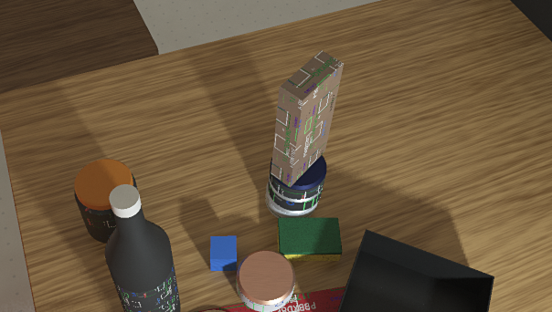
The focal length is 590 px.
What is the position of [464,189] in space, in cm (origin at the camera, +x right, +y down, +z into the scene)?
(31.8, 5.6, 100.7)

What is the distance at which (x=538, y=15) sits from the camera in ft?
4.117

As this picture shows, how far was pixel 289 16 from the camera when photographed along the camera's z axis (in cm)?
239.1

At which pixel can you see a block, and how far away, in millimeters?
(223,253), 867 millimeters

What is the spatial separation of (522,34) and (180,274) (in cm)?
87.3

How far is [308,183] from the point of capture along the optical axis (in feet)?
2.844

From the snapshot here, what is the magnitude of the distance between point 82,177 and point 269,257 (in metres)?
0.291

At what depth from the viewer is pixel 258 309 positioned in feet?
2.782

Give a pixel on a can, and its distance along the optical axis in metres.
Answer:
[265, 280], 0.848 metres

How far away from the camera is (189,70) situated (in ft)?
3.709

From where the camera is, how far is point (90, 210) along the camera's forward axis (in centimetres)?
83.1

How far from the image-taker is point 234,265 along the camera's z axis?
2.887 ft

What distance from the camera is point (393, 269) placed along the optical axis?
35.66 inches

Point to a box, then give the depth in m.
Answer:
(304, 117), 0.746 m

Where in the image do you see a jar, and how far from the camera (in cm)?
(97, 194), 82.7 cm

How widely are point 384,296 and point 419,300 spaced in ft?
0.167

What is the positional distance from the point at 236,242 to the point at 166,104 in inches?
12.94

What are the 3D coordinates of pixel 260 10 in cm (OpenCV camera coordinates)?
(-6.2, -59.5, 240.4)
